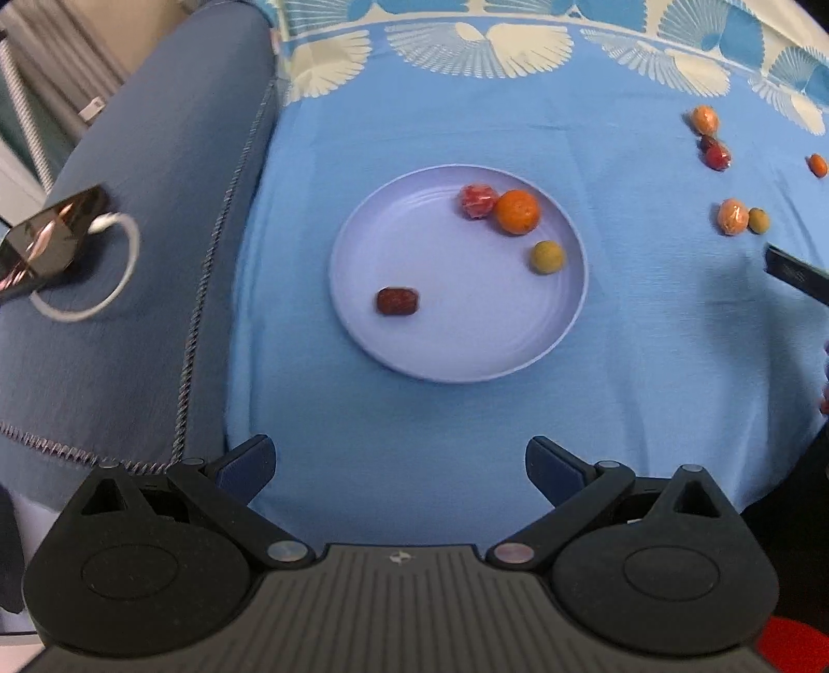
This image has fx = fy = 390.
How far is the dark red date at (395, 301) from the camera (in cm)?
29.7
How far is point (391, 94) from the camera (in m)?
0.408
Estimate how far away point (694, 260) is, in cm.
27.3
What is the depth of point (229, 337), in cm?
30.5
